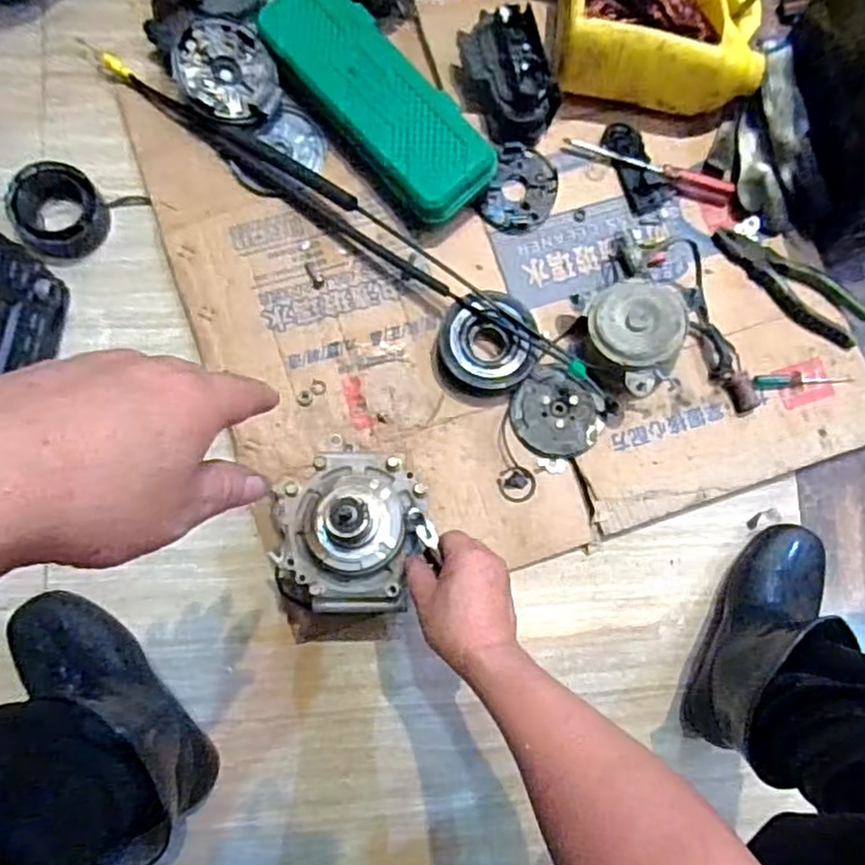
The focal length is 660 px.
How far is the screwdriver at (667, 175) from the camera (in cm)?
75.2
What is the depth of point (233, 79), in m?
0.690
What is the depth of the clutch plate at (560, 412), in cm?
71.4
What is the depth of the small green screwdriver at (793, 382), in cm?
74.6
